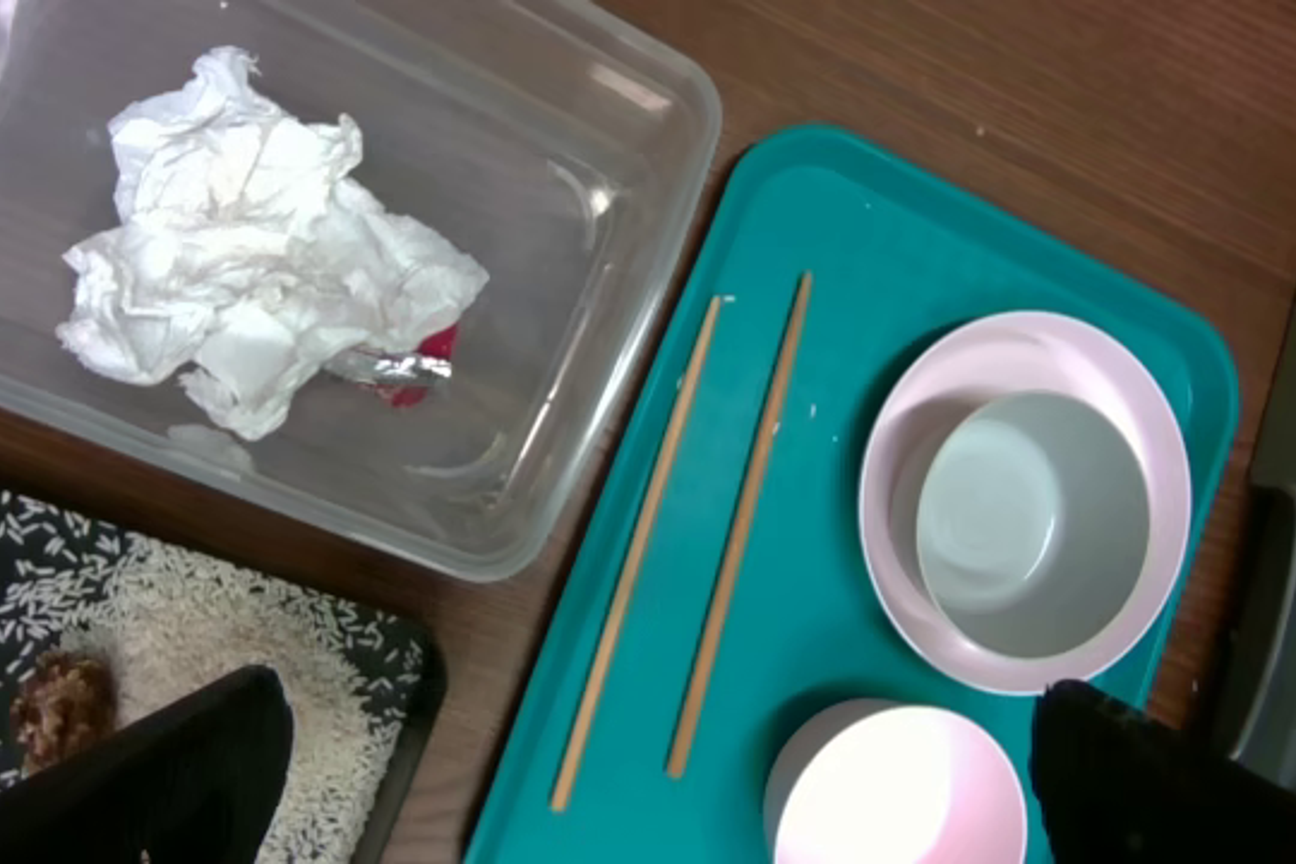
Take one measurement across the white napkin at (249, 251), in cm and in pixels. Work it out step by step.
True span ~ 11.5 cm
Edges: (110, 375), (362, 152)
Span in pixels = sqrt((362 - 110)**2 + (375 - 152)**2) = 337 px
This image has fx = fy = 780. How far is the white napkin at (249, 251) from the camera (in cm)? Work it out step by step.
Distance from the camera = focal length * true span / span in pixels = 780 * 11.5 / 337 = 26.6 cm
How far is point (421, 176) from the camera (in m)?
0.334
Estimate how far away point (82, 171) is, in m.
0.306
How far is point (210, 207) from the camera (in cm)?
27.1
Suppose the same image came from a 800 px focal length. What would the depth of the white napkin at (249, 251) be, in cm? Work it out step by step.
Distance from the camera = focal length * true span / span in pixels = 800 * 11.5 / 337 = 27.3 cm
